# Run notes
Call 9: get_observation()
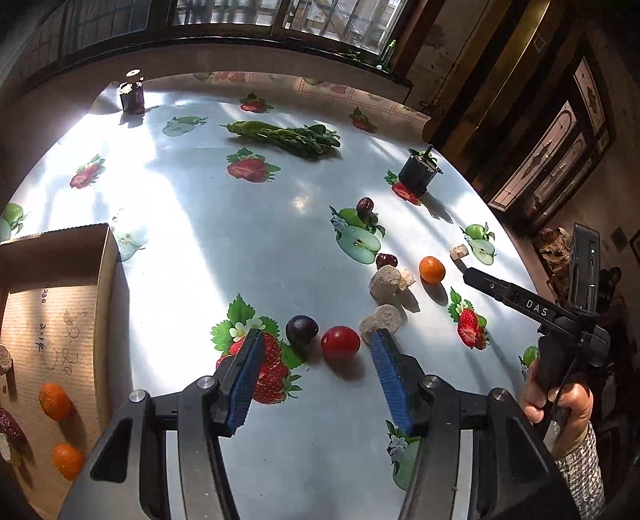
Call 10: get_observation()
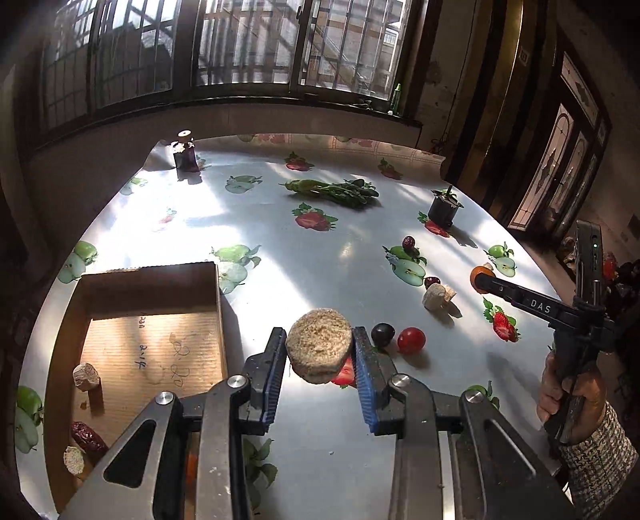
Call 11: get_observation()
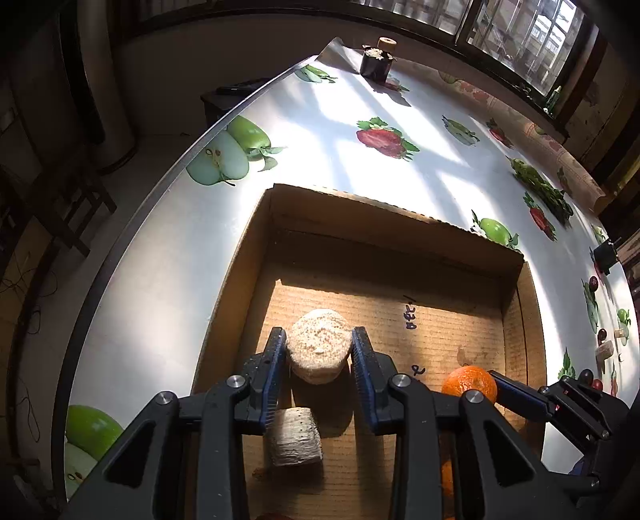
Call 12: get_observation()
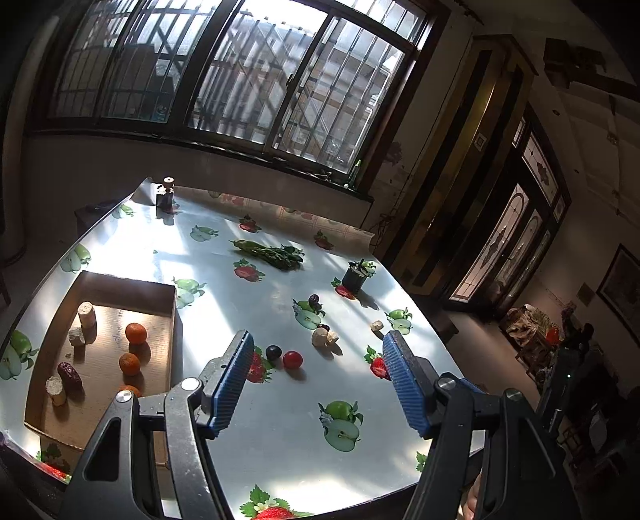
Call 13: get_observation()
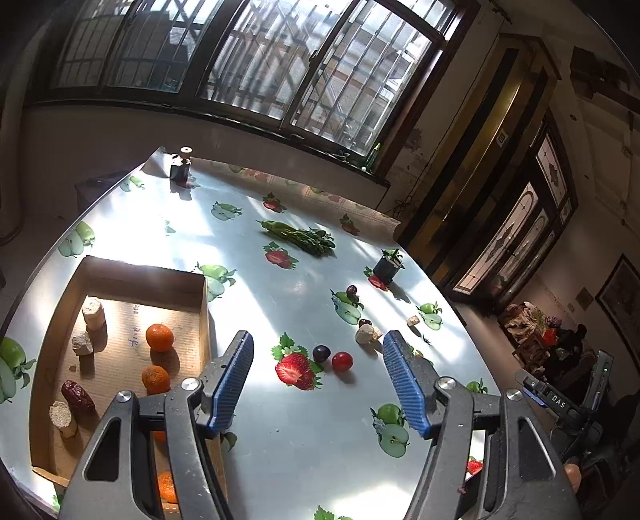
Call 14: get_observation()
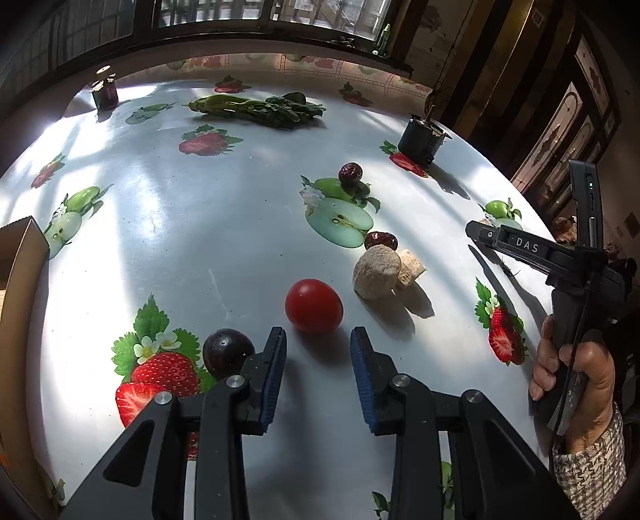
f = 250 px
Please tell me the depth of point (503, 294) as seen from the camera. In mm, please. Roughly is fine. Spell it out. two hundred one millimetres
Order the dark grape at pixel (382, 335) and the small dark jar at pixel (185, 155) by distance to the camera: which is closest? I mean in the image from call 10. the dark grape
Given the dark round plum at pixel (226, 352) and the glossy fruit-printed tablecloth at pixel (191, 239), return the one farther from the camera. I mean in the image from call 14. the glossy fruit-printed tablecloth
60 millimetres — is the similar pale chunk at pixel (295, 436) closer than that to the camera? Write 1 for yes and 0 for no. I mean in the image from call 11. 0
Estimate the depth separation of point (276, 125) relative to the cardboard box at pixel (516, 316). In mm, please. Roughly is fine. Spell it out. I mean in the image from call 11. seventy millimetres
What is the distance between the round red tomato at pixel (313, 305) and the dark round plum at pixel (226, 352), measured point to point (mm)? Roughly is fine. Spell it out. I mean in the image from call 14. forty-eight millimetres
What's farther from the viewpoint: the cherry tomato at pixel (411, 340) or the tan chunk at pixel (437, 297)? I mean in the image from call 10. the tan chunk
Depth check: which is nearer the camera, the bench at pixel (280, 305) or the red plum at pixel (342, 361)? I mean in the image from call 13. the red plum
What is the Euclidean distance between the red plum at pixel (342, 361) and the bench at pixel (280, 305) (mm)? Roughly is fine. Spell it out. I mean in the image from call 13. one hundred forty millimetres
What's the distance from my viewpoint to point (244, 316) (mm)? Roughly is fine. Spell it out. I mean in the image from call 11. one hundred thirty millimetres
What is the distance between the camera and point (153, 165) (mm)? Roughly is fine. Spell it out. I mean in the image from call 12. one thousand eighty-six millimetres
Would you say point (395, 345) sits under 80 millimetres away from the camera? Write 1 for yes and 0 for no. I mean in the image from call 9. 0
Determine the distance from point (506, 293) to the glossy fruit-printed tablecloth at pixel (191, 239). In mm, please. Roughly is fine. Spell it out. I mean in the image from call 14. two hundred ninety-six millimetres
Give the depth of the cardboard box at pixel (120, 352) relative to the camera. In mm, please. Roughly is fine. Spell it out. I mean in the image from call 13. two hundred seven millimetres
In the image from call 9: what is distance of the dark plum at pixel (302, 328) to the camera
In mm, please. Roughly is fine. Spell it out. one hundred ninety millimetres
